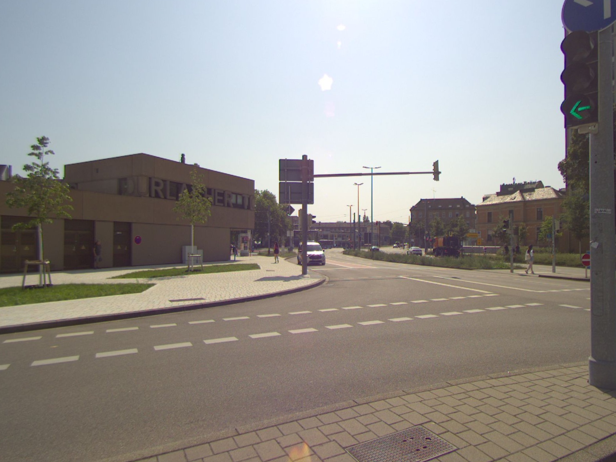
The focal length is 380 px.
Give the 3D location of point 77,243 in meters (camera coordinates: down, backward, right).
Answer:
(0.73, -23.49, -13.78)

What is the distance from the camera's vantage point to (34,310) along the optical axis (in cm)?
869

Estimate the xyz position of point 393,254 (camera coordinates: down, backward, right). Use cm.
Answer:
(229, -3883, 877)

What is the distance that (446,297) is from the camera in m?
9.89

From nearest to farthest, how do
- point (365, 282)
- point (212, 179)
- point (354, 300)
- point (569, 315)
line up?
point (569, 315) < point (354, 300) < point (365, 282) < point (212, 179)

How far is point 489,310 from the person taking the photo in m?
8.05

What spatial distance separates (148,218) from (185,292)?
17766 millimetres

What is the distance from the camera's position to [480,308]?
8315 millimetres

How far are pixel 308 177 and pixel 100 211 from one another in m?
13.5

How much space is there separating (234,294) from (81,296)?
4412 mm

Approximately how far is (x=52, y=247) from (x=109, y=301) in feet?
50.0

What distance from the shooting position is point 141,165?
89.1 feet

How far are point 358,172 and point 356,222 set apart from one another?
182ft

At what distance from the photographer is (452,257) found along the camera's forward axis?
27929 mm

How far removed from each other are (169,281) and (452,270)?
13963 mm

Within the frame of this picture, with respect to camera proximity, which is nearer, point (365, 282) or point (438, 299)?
point (438, 299)

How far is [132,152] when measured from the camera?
27298 mm

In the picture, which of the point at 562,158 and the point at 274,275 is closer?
the point at 274,275

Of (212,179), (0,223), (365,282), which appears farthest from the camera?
(212,179)

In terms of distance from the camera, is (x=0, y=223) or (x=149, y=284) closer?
(x=149, y=284)

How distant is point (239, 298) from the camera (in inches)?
415

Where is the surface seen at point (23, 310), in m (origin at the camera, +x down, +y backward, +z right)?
(1.67, -8.57, -6.19)

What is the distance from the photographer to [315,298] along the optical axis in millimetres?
10005
